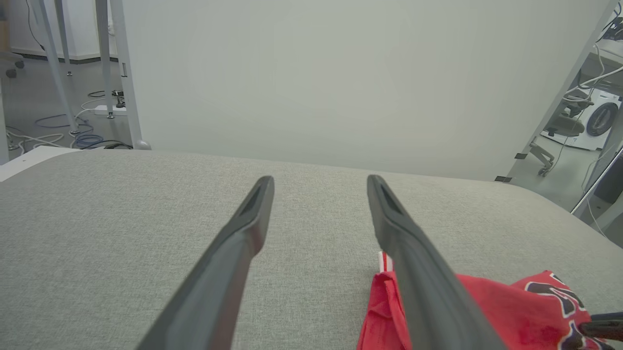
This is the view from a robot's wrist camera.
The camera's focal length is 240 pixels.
<question>Estimate the camera's range to point (286, 97). (in millimeters) Reply in plain English.</question>
<answer>638 mm, roughly.</answer>
<question>Compute the depth of the garment at pixel (511, 306) in camera coordinates. (in millimeters) Reply in plain English.</question>
<answer>203 mm, roughly.</answer>
<question>What distance is there between point (372, 116) and the garment at pixel (511, 306), in millimeters? Reply in plain English.</question>
<answer>Roughly 540 mm in a straight line.</answer>
<question>Does point (368, 43) appear closer to the camera than point (114, 245) in this picture?</question>
<answer>No.</answer>
<question>How far into the scene is point (214, 67), counting from the camera, in millimeters? Reply in plain English.</question>
<answer>Its depth is about 595 mm.</answer>
<question>Please report the distance between the lens and point (498, 124). (in millimeters) Reply in plain English.</question>
<answer>Close to 703 mm.</answer>
<question>Estimate the distance from the camera to point (369, 285). (in millimeters) Reply in plain English.</question>
<answer>Looks like 248 mm.</answer>
